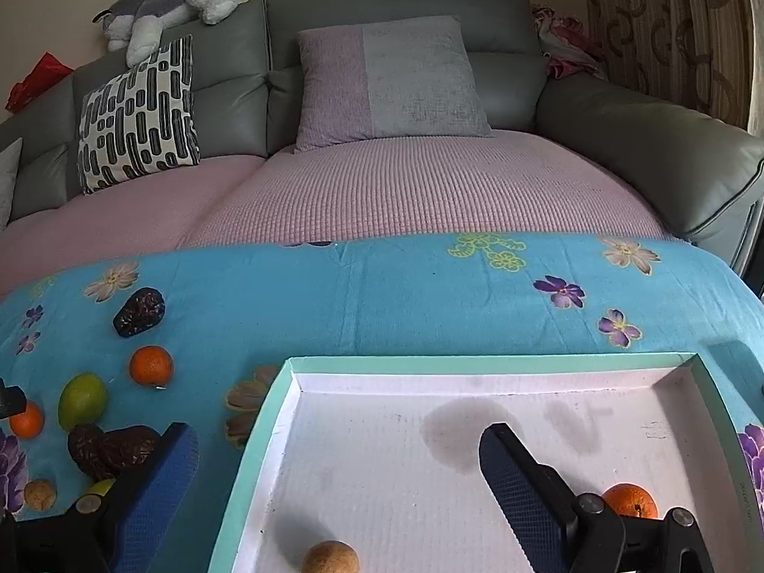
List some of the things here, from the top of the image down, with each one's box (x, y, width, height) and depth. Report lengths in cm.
1. gray throw pillow: [296, 16, 194, 135], 61.7 cm
2. black and white pillow: [78, 36, 121, 158], 72.9 cm
3. gray throw pillow: [10, 144, 62, 77], 96.6 cm
4. dark dried date: [113, 287, 52, 51], 30.7 cm
5. green lime: [58, 373, 50, 59], 23.4 cm

